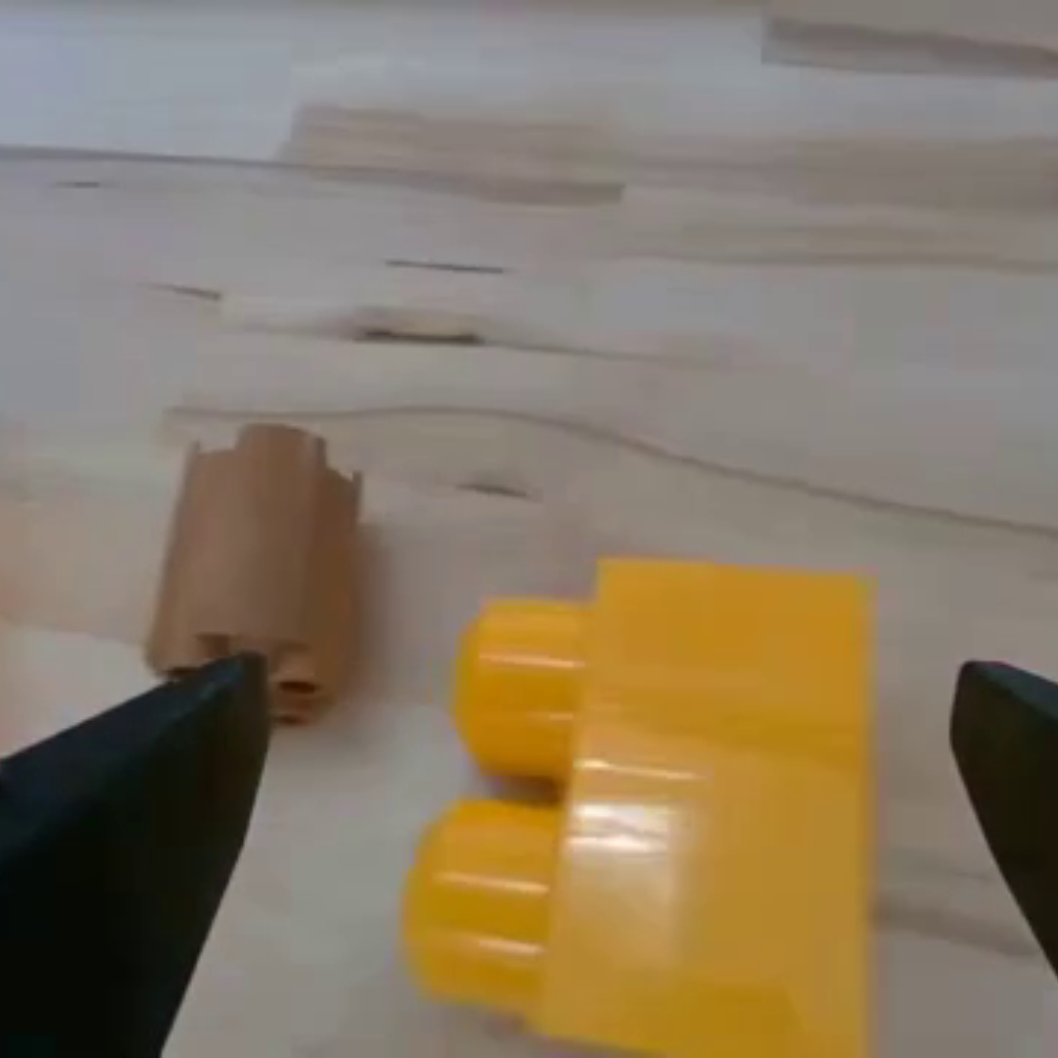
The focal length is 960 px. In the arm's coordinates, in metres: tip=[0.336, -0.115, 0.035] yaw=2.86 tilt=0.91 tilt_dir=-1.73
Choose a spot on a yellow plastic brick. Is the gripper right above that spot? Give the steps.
Yellow plastic brick: at (674, 780)
Where the gripper would land: (627, 748)
Offset right in the picture ≈ 0.006 m
Offset up in the picture ≈ -0.004 m
Picture right, in the arm's axes = (cos(yaw), sin(yaw)) = (cos(2.86), sin(2.86)) = (-0.961, 0.278)
Picture up, in the arm's axes = (-sin(yaw), cos(yaw)) = (-0.278, -0.961)
Move = offset right × picture right + offset up × picture up = 0.006 × (-0.961, 0.278) + (-0.004) × (-0.278, -0.961) = (-0.005, 0.006) m
New position = tip + move = (0.336, -0.115) + (-0.005, 0.006) = (0.331, -0.109) m
Length of the move = √((-0.005)² + 0.006²) = 0.008 m
Lined up (within 0.02 m)? 0.008 < 0.02, so yes
